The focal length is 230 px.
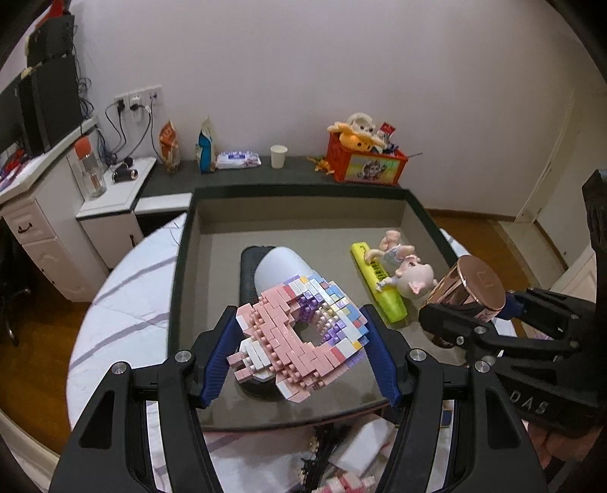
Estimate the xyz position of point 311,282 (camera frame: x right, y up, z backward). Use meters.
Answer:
(0.006, -0.015, -0.108)

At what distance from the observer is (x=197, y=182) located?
2.818ft

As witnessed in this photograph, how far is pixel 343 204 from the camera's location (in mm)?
291

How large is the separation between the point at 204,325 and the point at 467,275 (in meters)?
0.211

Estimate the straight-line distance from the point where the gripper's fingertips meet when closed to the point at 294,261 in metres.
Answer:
0.056

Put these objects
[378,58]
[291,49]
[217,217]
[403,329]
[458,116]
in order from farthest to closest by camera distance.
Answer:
[458,116], [378,58], [291,49], [217,217], [403,329]

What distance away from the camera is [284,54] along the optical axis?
28.11 inches

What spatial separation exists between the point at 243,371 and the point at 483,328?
0.387 feet

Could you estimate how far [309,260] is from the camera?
25.9 cm

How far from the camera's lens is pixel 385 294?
0.720 feet

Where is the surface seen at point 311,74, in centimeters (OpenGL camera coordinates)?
(5.7, 75.4, -80.1)

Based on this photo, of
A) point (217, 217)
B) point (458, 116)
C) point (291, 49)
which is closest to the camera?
point (217, 217)

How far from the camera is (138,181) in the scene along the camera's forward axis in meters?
0.772

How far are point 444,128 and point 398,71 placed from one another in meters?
0.492

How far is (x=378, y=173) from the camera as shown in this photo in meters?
0.969

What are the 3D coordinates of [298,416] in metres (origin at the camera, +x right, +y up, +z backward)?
(0.000, -0.133, -0.152)

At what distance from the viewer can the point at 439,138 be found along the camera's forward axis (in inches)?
44.00

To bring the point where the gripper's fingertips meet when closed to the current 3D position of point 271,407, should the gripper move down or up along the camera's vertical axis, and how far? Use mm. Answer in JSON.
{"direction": "down", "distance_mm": 91}

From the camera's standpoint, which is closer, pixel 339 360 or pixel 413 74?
pixel 339 360

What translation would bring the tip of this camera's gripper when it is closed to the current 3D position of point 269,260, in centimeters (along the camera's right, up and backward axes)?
(-2.3, 2.6, -5.9)

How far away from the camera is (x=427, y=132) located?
1.088 meters

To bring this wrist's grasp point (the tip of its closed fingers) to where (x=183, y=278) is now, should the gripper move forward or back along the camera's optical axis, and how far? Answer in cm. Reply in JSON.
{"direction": "forward", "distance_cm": 5.0}

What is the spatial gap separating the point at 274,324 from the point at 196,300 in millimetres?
146

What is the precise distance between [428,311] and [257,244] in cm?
19.4

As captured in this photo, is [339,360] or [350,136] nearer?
[339,360]

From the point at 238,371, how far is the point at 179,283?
114 millimetres
